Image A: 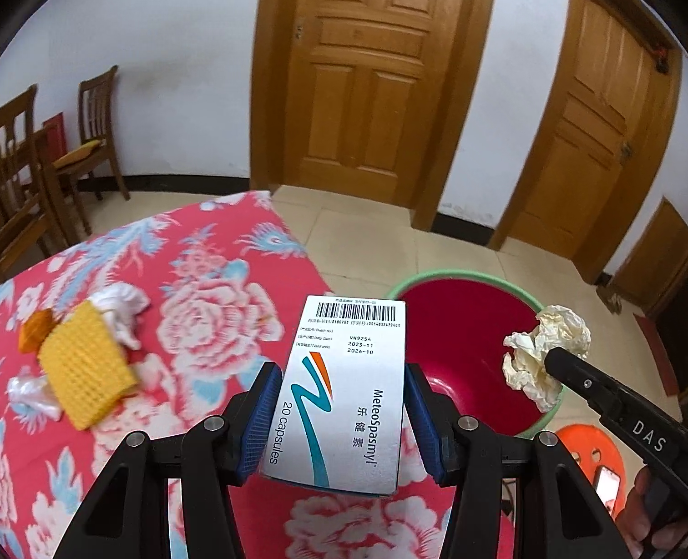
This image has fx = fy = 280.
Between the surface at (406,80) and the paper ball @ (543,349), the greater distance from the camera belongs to the surface at (406,80).
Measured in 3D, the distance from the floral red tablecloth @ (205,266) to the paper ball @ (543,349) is 31.7 centimeters.
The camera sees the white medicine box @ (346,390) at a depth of 10.3 centimeters.
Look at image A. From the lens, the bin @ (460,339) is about 43.0 centimeters away.
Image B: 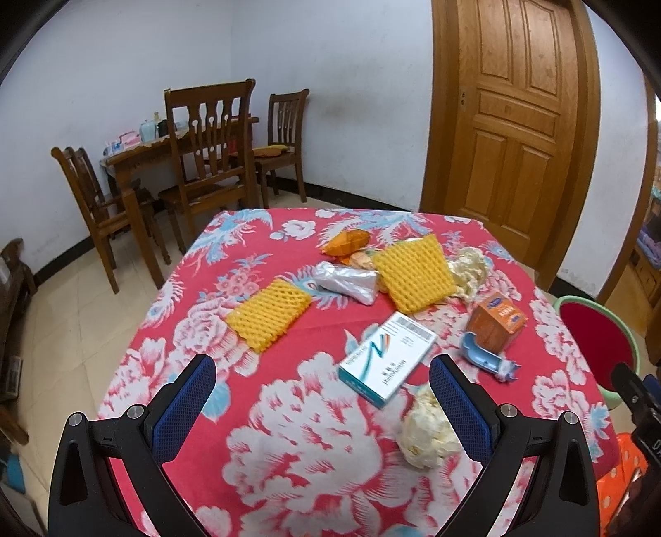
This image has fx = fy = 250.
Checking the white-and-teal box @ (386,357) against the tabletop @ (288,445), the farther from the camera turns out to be the white-and-teal box.
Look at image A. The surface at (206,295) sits 25.2 centimeters from the camera.
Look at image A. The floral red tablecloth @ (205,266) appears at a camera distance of 28.0 centimeters.
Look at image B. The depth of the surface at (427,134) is 123.2 centimeters.
